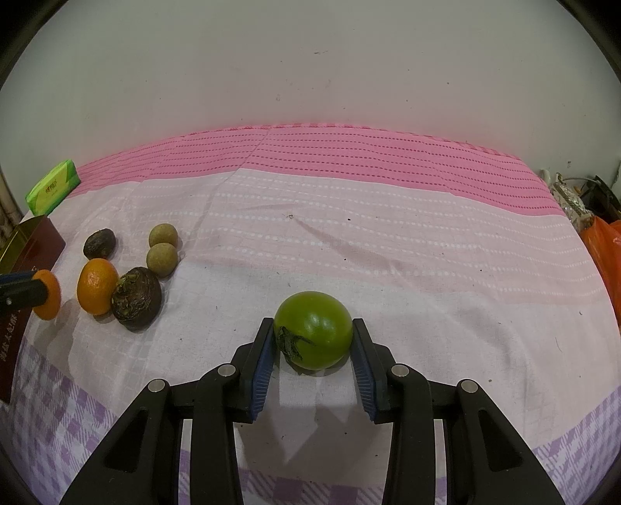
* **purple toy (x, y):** Purple toy not found
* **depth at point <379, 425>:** 9 cm
